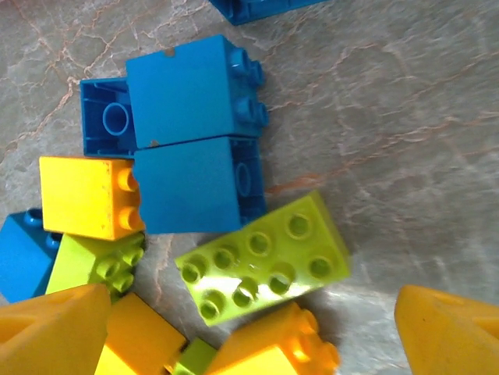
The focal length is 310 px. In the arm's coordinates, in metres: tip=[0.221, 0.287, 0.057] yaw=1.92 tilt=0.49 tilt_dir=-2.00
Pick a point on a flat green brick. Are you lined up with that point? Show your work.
Flat green brick: pixel (261, 253)
Spot straight below the gripper: (272, 275)
Offset right in the picture ~ -0.004 m
Offset up in the picture ~ 0.009 m
Picture right, in the arm's axes = (cos(yaw), sin(yaw)) = (cos(1.92), sin(1.92)) = (-0.342, 0.940)
Picture up, in the arm's axes = (-sin(yaw), cos(yaw)) = (-0.940, -0.342)
Move = offset right * picture right + offset up * picture up = -0.004 * (-0.342, 0.940) + 0.009 * (-0.940, -0.342) = (-0.007, -0.007) m
New position = tip + move = (0.221, 0.287) + (-0.007, -0.007) = (0.214, 0.280) m
Distance to move = sqrt((-0.007)**2 + (-0.007)**2) = 0.010 m
Lined up (within 0.02 m)? 0.010 < 0.02, so yes
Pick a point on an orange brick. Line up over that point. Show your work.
Orange brick: pixel (264, 351)
Spot straight below the gripper: (272, 275)
Offset right in the picture ~ 0.000 m
Offset up in the picture ~ -0.023 m
Picture right, in the arm's axes = (cos(yaw), sin(yaw)) = (cos(1.92), sin(1.92)) = (-0.342, 0.940)
Picture up, in the arm's axes = (-sin(yaw), cos(yaw)) = (-0.940, -0.342)
Move = offset right * picture right + offset up * picture up = 0.000 * (-0.342, 0.940) + (-0.023) * (-0.940, -0.342) = (0.022, 0.008) m
New position = tip + move = (0.221, 0.287) + (0.022, 0.008) = (0.243, 0.295) m
Distance to move = sqrt(0.022**2 + 0.008**2) = 0.023 m
Lined up before the move (within 0.02 m)? 0.023 >= 0.02, so no
